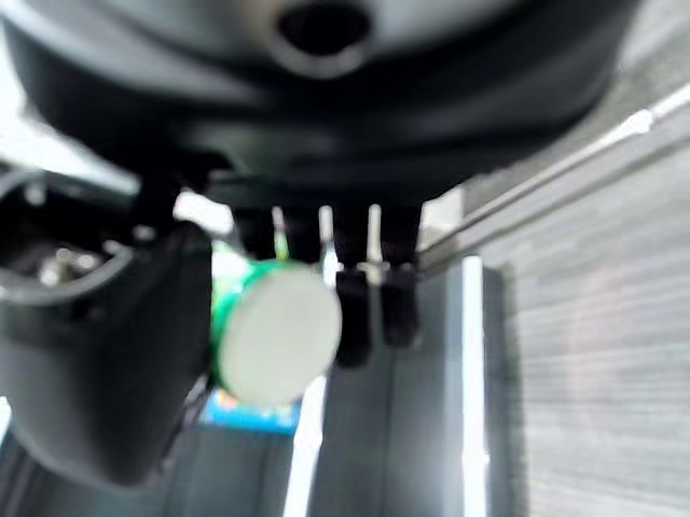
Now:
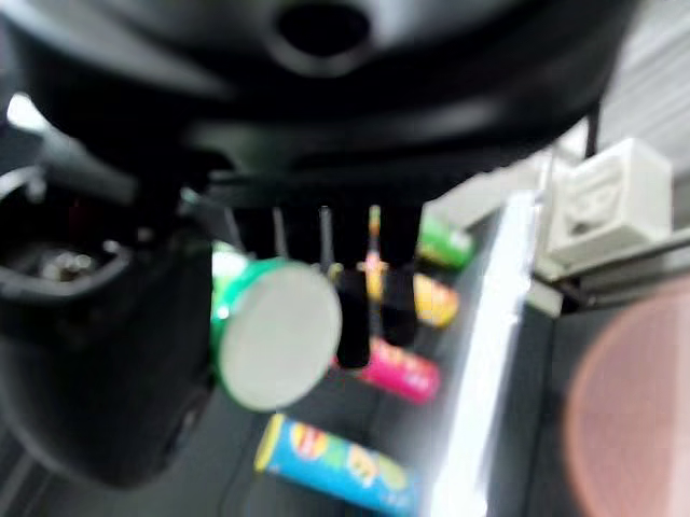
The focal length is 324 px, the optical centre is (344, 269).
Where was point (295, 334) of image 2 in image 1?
moved
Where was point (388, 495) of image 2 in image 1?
hidden
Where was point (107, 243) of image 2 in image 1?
on the gripper
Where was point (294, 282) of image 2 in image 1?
moved
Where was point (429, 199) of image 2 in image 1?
on the gripper
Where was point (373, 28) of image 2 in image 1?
on the gripper
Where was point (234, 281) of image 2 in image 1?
moved
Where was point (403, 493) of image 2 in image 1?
hidden
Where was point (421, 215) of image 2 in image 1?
on the gripper
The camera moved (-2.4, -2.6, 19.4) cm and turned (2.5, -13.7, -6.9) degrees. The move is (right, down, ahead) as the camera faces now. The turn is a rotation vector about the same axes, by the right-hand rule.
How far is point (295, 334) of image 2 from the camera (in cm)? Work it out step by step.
Match in image 1: it moved, so can't triangulate
Estimated depth ~ 9.1 cm
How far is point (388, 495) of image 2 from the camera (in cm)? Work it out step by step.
Match in image 1: hidden, so can't triangulate
Estimated depth ~ 39.3 cm
